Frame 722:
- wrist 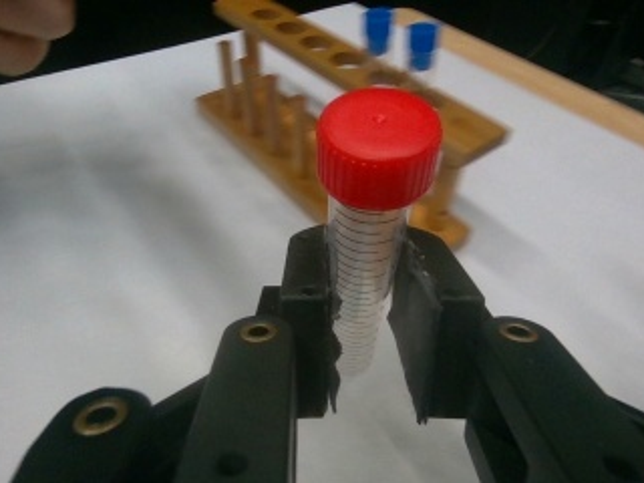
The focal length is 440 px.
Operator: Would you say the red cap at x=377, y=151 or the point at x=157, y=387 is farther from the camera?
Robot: point at x=157, y=387
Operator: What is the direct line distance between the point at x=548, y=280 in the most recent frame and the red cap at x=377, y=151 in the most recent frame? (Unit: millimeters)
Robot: 245
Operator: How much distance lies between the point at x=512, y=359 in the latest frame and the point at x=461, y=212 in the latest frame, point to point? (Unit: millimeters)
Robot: 252
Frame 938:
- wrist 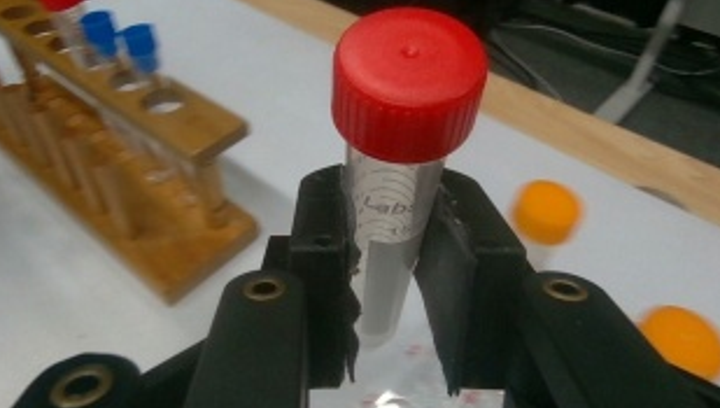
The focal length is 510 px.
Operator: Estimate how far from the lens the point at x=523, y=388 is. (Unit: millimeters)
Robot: 78
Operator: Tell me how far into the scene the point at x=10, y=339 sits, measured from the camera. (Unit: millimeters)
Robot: 247
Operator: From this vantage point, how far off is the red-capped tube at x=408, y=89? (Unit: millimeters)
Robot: 59
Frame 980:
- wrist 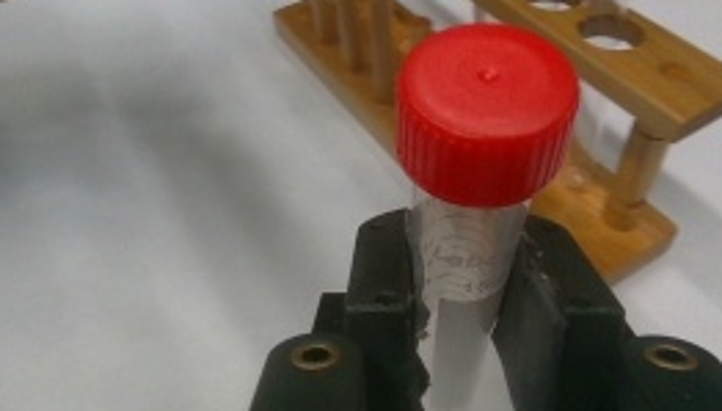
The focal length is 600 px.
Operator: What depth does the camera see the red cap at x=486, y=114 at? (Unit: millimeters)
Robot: 58
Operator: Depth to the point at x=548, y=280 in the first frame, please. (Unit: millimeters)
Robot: 264
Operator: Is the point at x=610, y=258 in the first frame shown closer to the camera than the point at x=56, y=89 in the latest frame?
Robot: yes
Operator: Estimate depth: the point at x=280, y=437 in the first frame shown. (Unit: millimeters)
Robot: 50
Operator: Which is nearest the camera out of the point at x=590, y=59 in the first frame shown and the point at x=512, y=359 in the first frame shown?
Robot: point at x=512, y=359 in the first frame shown
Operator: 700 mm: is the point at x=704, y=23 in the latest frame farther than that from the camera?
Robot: no
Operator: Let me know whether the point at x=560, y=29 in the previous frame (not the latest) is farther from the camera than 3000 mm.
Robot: no
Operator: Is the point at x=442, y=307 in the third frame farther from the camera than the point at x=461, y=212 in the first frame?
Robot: no
